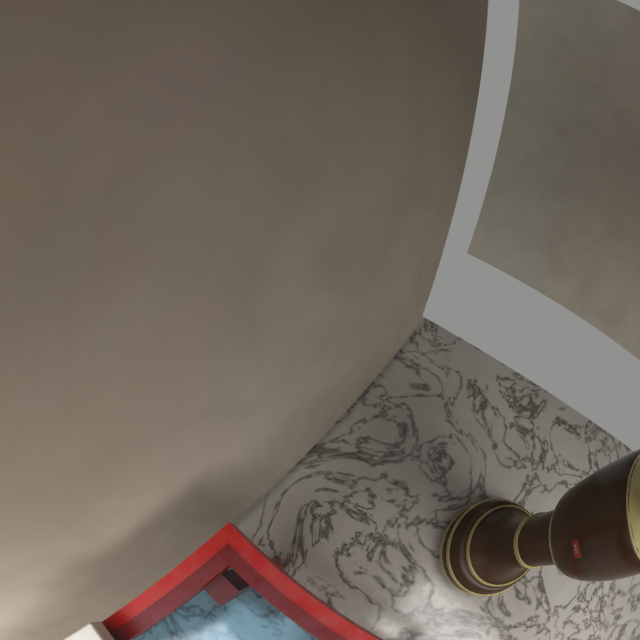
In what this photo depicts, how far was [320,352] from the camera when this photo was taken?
38.37 inches

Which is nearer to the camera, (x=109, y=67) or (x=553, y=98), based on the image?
(x=109, y=67)

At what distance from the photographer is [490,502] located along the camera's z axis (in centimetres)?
112.4

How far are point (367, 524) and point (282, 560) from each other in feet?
1.533

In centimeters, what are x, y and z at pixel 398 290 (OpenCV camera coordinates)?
(36.1, -13.6, 132.2)

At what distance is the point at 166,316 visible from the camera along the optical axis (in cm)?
43.3

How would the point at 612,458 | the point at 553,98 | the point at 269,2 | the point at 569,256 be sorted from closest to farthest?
the point at 269,2 < the point at 612,458 < the point at 553,98 < the point at 569,256

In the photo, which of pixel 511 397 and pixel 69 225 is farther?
pixel 511 397

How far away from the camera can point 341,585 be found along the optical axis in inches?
39.89

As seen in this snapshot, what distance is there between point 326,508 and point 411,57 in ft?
6.026

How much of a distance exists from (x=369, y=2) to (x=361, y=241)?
2.080 feet

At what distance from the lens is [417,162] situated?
845 millimetres

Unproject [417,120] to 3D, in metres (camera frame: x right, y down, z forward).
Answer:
(0.292, -0.598, 0.712)

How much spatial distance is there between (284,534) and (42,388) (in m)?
1.358

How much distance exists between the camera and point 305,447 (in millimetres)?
1437

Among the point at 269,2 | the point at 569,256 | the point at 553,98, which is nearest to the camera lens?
the point at 269,2

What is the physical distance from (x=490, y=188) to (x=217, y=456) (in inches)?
117.39

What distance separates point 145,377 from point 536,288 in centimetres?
331.9

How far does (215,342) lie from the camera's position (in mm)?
556

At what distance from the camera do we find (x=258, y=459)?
3.378 ft

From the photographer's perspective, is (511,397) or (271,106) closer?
(271,106)

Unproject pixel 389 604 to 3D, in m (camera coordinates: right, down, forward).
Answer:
(0.335, 1.372, 0.924)

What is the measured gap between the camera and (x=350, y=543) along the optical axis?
1170 millimetres
